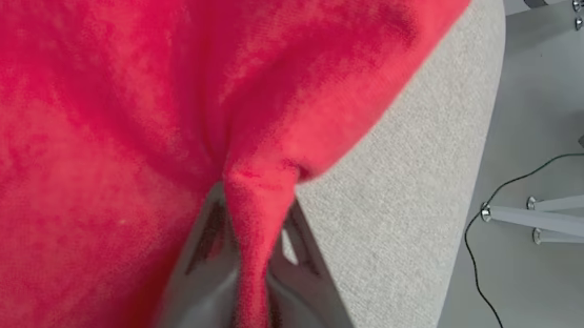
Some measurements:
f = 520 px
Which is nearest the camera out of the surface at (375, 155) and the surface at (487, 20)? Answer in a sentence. In the comparison between the surface at (375, 155) and the surface at (487, 20), the closer to the camera is the surface at (375, 155).
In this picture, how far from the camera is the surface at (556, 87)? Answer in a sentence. Along the camera's viewing axis, the surface at (556, 87) is 4.4 feet out.
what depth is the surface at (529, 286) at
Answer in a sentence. The camera sees the surface at (529, 286) at a depth of 4.0 feet.
